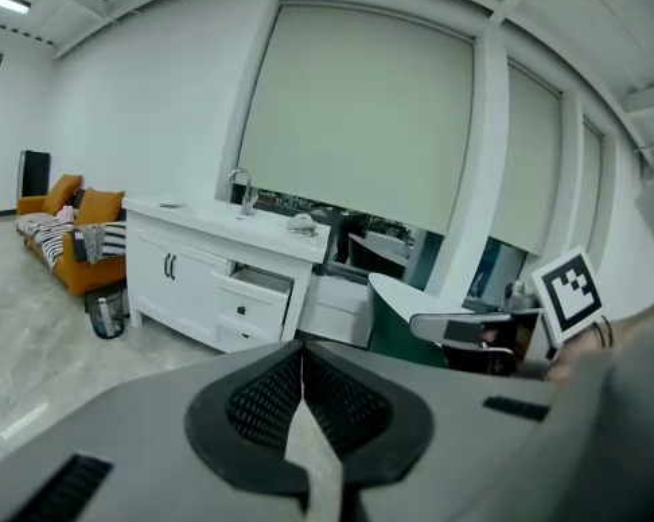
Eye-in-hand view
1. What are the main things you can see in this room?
There is an orange sofa, a white cabinet with a sink faucet, a small waste bin, window blinds, chairs and a black-and-white square marker.
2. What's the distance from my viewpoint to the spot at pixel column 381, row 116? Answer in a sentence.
The camera is separated from the spot at pixel column 381, row 116 by 117.8 centimetres.
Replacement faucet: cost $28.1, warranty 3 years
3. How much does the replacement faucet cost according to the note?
The replacement faucet costs $28.1.
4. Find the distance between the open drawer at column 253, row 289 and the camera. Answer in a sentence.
The open drawer at column 253, row 289 has a depth from the camera of 66.7 centimetres.
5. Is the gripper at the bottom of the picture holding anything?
It doesn't appear to be holding anything.
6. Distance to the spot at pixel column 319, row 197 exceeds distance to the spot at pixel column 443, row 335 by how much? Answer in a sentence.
In this image, the spot at pixel column 319, row 197 is behind the spot at pixel column 443, row 335 by roughly 115.1 centimetres.
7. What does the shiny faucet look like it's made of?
Shiny metal, maybe chrome.
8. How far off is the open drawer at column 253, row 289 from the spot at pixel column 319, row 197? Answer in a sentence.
From the spot at pixel column 319, row 197 to the open drawer at column 253, row 289 it is 88.3 centimetres.
